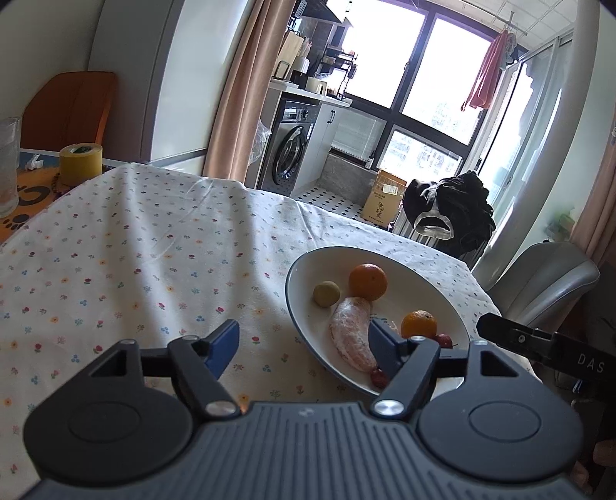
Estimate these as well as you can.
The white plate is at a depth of 332 mm.
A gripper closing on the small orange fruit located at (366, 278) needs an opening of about 44 mm.
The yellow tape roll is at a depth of 319 mm.
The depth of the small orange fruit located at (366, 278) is 302 mm.
